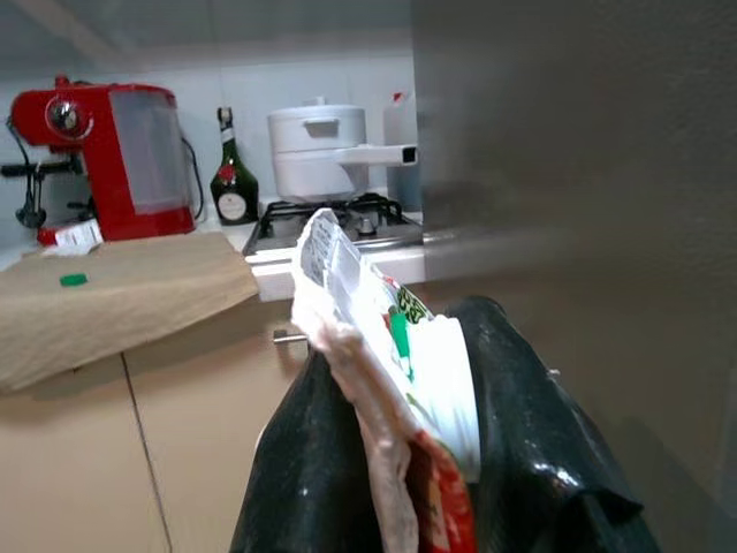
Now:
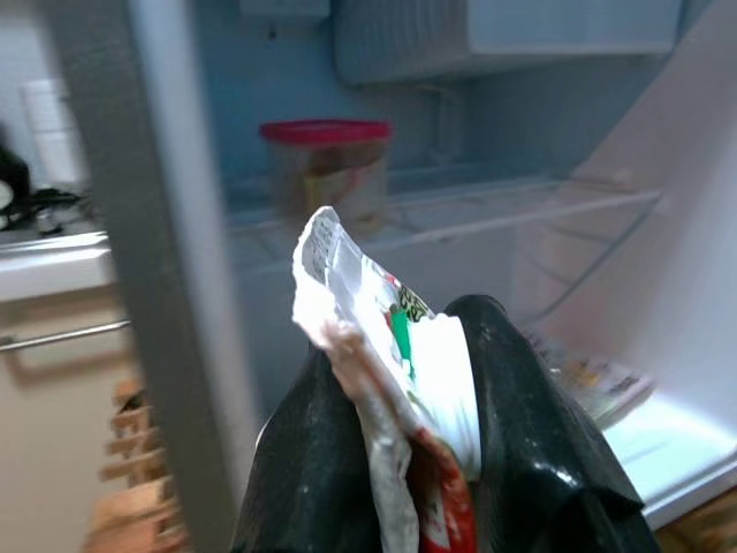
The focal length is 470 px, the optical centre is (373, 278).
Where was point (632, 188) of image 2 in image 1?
out of view
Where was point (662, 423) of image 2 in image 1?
out of view
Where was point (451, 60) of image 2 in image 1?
out of view
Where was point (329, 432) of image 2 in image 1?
on the gripper
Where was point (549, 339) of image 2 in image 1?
out of view
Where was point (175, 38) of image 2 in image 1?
out of view
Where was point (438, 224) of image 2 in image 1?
out of view
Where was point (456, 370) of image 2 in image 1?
on the gripper
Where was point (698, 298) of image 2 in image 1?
out of view
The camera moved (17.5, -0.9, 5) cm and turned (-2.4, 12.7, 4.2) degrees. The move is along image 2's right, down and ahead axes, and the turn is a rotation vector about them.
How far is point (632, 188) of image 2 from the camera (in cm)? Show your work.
Same point in image 1: out of view, so can't triangulate
Depth by eye ≈ 40.1 cm
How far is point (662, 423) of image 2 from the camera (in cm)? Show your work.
Same point in image 1: out of view, so can't triangulate
Depth by eye ≈ 39.7 cm
